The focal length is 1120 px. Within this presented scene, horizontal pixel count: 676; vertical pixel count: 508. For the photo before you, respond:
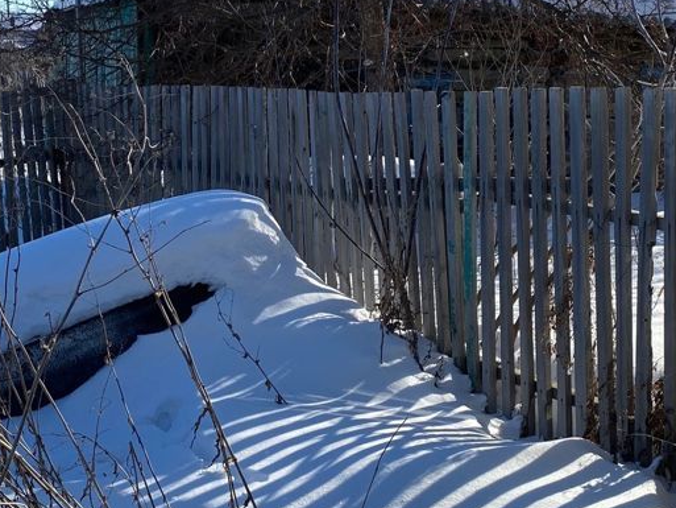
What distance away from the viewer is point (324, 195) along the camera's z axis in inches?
275

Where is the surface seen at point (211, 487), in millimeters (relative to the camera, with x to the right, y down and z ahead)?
(-431, 793, 3815)

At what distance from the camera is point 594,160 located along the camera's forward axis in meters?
4.70

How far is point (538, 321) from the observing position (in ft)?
17.4

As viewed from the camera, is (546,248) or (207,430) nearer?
(207,430)

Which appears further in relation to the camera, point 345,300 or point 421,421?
point 345,300

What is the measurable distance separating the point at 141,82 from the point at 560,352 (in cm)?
721

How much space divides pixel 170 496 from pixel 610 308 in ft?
7.13

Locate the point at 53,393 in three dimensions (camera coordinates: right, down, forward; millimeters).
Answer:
(-1275, 626, 4996)

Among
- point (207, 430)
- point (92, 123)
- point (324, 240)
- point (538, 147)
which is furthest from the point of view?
point (92, 123)

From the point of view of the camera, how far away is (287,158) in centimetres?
733

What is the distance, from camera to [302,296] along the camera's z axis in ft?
18.2

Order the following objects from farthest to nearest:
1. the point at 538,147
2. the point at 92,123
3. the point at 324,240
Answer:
the point at 92,123
the point at 324,240
the point at 538,147

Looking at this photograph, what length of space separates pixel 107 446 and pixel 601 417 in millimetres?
2137

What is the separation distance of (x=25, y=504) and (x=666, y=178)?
274 centimetres

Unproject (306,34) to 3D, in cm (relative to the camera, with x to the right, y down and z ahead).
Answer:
(-29, -198, 1014)

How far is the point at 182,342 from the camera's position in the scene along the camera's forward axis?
11.4 ft

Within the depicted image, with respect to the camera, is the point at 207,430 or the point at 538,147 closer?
the point at 207,430

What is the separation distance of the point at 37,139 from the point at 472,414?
6.01 meters

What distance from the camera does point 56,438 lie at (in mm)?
4630

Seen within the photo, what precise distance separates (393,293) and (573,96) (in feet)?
5.28

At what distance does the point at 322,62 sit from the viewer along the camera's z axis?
409 inches

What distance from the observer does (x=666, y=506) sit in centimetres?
445
